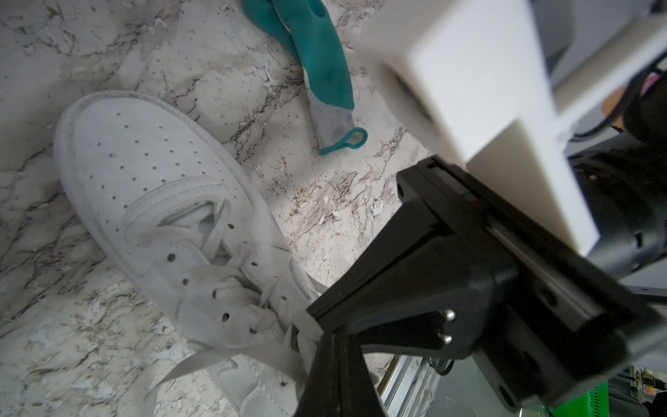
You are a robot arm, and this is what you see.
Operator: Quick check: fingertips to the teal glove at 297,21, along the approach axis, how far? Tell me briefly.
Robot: 0.207 m.
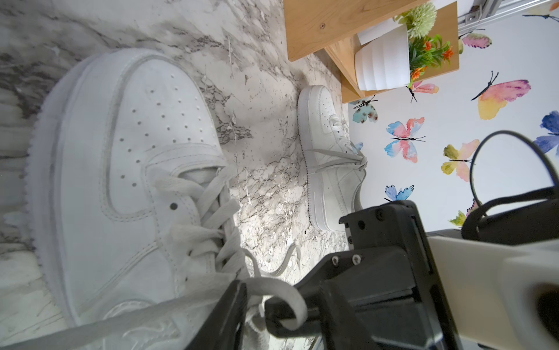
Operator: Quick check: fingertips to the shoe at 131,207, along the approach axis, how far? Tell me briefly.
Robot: 0.024 m.
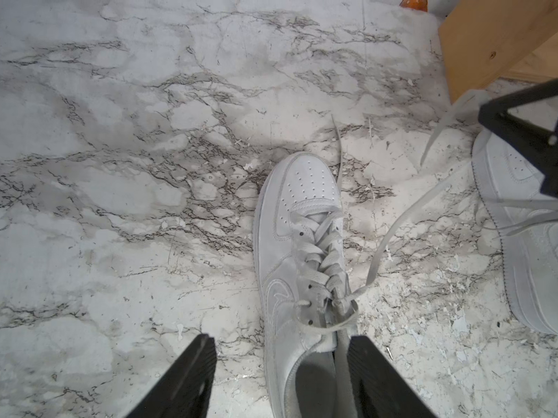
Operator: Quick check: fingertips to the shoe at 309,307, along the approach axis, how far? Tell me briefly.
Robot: 0.082 m.
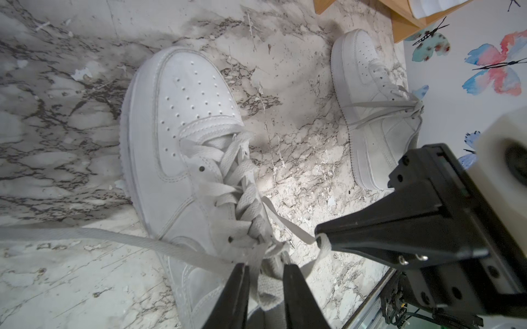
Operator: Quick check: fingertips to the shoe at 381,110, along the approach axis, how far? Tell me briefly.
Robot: 0.249 m.
